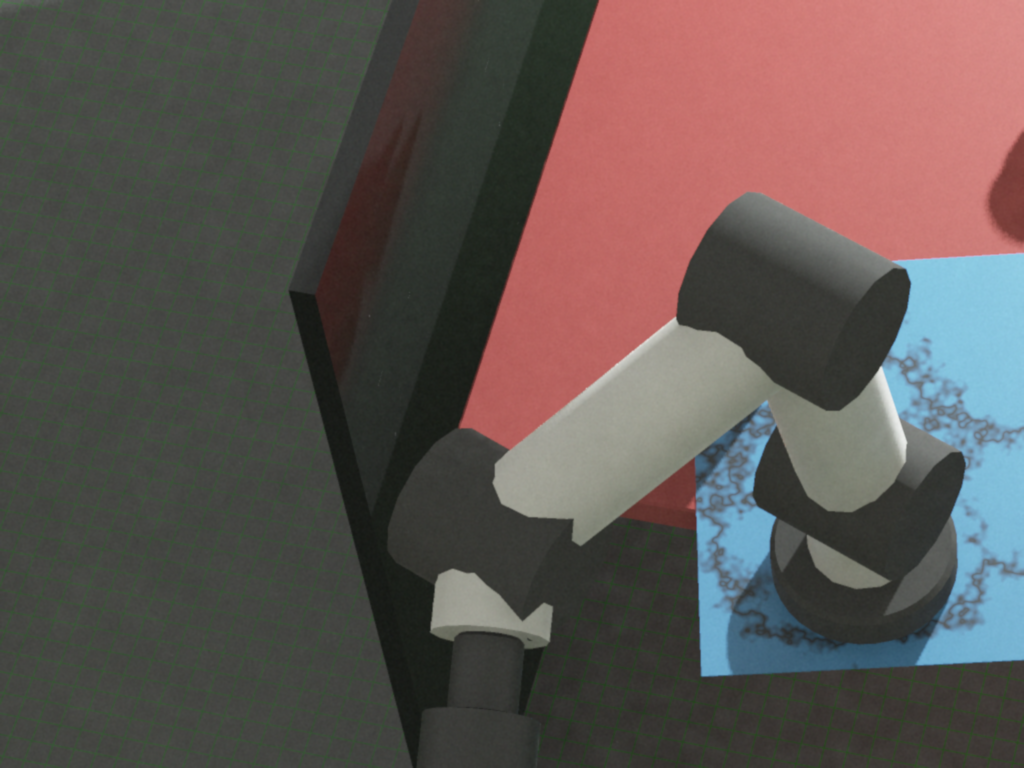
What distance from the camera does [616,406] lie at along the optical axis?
268.1 centimetres

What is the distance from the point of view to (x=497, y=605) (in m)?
2.72

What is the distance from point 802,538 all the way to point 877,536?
0.14 m

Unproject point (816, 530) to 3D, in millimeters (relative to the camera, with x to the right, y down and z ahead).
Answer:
(213, 102, 2907)

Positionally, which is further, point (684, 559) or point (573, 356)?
point (684, 559)

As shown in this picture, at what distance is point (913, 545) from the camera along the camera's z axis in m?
2.91

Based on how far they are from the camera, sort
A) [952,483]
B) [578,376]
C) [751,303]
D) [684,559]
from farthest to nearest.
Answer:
[684,559] > [578,376] > [952,483] > [751,303]

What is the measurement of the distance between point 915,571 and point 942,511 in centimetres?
6.7

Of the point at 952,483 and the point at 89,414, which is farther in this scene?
the point at 89,414

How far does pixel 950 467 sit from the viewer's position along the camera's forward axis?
2901mm

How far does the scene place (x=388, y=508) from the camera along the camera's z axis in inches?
127.34

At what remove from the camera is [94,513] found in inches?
157.73

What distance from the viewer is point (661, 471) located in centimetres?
269.6

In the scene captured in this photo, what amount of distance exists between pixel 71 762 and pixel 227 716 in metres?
0.15

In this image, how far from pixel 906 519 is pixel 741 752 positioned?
3.129 ft

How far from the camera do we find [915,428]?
291.3 centimetres

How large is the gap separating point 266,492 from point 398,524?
1259 mm

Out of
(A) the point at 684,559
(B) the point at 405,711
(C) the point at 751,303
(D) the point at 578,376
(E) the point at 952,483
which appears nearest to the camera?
(C) the point at 751,303

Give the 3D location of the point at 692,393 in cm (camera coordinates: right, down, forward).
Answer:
(11.5, 0.6, 265.6)

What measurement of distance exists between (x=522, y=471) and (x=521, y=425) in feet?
1.33

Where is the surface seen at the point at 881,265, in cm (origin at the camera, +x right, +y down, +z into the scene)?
(23.2, -7.4, 261.6)

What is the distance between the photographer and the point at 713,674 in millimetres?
2991

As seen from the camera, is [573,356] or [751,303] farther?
[573,356]
